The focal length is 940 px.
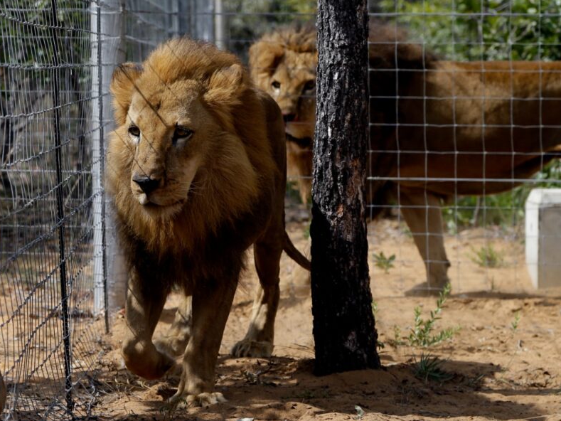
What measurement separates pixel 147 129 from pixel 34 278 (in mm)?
3141

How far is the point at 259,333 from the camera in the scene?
18.3 ft

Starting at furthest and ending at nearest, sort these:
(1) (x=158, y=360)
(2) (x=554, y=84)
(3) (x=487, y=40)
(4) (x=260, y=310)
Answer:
(3) (x=487, y=40), (2) (x=554, y=84), (4) (x=260, y=310), (1) (x=158, y=360)

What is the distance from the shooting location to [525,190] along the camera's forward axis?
977 cm

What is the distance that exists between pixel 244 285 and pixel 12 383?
1311mm

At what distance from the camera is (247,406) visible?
4399 mm

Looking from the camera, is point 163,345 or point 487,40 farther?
point 487,40

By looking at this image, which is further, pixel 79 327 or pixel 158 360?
pixel 79 327

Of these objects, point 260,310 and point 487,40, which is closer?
point 260,310

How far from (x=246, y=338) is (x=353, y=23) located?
201 cm

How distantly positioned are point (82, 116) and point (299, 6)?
10.8 m

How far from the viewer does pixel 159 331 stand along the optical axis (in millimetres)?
6105

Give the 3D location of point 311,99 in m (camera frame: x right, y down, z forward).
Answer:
(0.23, -0.84, 7.14)

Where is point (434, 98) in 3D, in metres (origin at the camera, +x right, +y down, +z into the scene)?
(1.21, -0.88, 7.47)

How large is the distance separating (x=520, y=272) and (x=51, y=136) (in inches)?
202

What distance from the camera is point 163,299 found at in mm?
4520

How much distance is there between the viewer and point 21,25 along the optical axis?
355cm

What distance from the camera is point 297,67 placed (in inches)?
281

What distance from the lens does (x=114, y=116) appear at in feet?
15.1

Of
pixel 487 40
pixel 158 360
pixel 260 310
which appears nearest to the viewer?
pixel 158 360

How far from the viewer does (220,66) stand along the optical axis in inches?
181

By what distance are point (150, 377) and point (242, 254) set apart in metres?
0.76

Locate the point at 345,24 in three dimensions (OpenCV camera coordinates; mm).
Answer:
(320, -923, 4667)
